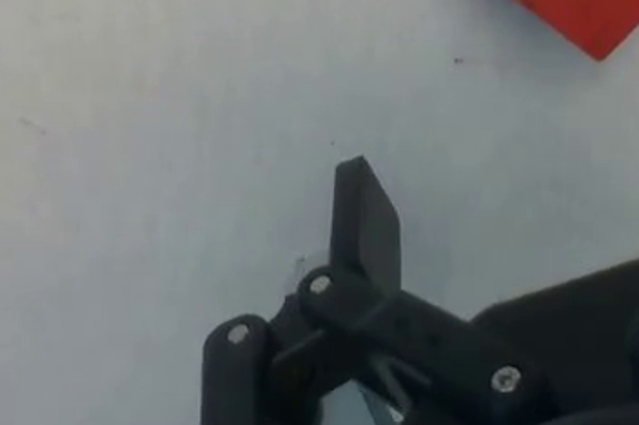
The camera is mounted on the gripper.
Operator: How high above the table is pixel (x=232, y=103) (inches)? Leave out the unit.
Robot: 0.0
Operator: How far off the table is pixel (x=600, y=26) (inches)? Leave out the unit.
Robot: 2.0
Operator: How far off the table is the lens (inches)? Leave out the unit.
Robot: 13.5
